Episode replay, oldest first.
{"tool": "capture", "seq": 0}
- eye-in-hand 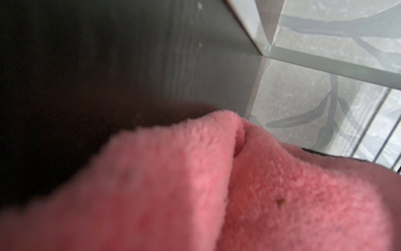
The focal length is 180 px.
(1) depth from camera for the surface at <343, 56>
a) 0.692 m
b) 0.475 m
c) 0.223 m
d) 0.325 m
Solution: d) 0.325 m
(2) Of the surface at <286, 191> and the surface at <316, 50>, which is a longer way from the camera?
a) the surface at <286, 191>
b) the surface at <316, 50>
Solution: b) the surface at <316, 50>
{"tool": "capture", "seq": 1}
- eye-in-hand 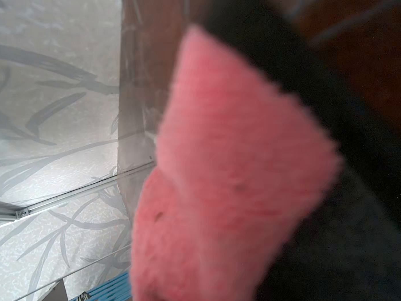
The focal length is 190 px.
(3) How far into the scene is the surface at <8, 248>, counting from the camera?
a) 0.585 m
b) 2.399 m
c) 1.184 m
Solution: a) 0.585 m
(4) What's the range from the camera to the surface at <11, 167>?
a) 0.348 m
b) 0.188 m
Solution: a) 0.348 m
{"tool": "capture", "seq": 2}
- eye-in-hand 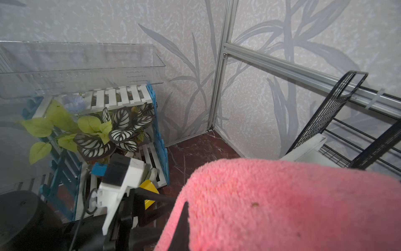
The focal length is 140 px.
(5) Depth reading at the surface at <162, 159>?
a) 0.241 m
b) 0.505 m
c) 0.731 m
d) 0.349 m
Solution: b) 0.505 m
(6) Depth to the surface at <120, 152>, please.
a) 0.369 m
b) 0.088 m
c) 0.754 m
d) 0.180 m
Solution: a) 0.369 m
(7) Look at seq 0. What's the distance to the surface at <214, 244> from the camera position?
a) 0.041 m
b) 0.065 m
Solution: b) 0.065 m
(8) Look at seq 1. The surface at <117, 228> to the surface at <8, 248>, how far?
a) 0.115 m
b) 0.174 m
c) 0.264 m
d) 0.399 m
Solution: d) 0.399 m
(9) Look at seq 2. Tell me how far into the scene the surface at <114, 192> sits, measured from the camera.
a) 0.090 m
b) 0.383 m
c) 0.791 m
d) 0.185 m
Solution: d) 0.185 m
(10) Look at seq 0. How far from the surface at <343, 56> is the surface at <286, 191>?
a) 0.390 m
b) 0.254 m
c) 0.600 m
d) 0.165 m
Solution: a) 0.390 m
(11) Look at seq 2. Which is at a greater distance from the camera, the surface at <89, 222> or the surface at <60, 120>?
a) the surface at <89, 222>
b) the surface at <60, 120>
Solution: b) the surface at <60, 120>
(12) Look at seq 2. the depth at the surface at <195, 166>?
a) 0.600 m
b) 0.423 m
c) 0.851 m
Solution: a) 0.600 m
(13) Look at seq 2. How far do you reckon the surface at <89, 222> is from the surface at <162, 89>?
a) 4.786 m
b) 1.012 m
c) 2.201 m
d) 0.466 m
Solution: d) 0.466 m
